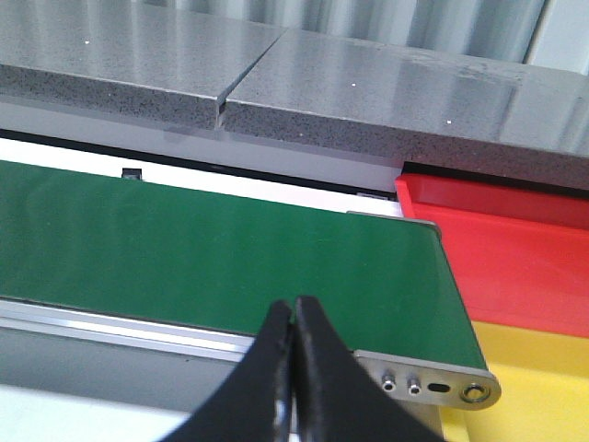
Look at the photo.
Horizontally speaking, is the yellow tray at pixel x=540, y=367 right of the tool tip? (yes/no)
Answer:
yes
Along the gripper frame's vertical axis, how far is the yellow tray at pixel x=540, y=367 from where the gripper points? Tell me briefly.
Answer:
Shift 0.157 m down.
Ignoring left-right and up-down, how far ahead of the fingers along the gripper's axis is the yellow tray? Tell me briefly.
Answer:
The yellow tray is 0.179 m ahead.
